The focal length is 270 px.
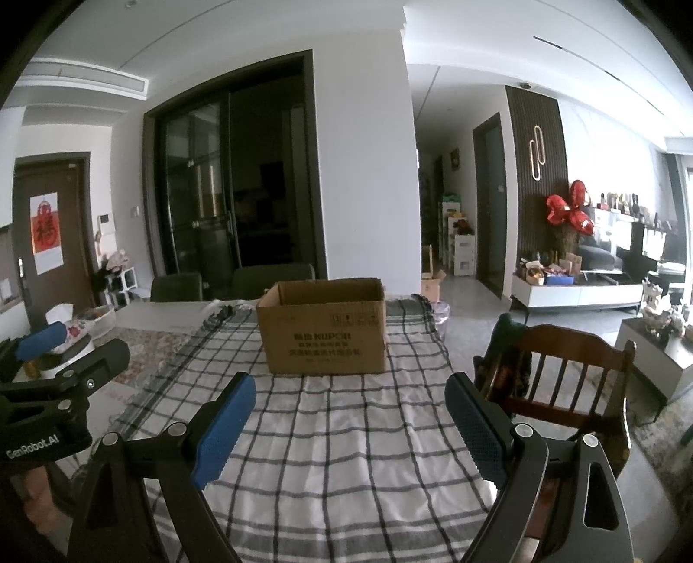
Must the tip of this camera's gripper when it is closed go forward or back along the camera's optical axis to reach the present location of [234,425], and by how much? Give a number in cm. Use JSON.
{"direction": "back", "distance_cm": 3.9}

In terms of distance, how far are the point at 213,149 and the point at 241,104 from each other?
0.404 meters

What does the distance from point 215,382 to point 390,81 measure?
1743mm

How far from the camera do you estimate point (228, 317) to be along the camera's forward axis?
796mm

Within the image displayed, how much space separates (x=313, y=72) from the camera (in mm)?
1221

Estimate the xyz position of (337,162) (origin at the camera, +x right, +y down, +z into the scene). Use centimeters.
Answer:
(-8.0, -80.1, 143.4)

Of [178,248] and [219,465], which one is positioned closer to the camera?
[219,465]

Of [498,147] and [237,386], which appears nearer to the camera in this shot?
[237,386]

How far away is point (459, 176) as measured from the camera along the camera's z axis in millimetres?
3641

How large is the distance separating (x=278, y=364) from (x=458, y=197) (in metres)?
4.118

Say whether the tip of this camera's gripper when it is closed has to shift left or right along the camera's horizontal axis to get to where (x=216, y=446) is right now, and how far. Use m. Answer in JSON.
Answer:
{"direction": "left", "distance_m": 0.048}

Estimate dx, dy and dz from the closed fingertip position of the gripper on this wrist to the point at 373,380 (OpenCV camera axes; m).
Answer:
(0.039, 0.114, 0.342)

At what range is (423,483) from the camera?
10.17 inches

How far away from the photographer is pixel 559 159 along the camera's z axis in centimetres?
174.3

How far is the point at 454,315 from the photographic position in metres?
2.350

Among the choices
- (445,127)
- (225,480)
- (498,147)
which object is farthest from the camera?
(445,127)

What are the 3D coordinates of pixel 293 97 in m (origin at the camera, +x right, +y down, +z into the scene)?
(-0.407, -1.406, 1.453)

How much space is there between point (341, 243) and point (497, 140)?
2297 millimetres

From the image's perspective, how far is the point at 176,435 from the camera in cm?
6.7

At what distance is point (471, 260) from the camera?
341.1 cm

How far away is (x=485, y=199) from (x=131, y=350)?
3670 millimetres

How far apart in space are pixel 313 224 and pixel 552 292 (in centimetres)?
205.1

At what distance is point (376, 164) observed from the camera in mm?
1420

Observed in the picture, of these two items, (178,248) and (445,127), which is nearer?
(178,248)

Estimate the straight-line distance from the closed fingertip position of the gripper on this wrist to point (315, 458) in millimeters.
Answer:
258

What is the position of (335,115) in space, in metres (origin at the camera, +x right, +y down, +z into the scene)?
(-0.094, -1.096, 1.329)

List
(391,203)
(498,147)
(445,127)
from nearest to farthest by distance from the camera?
(391,203) → (498,147) → (445,127)
